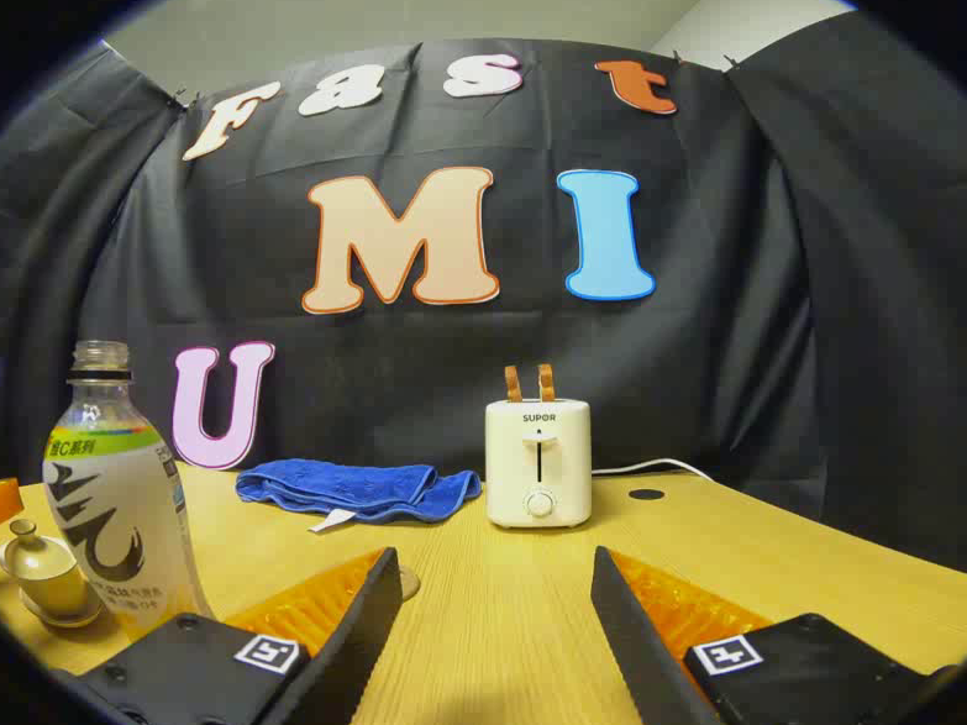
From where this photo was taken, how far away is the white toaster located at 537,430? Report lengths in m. 0.45 m
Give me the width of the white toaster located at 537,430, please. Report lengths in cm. 12 cm
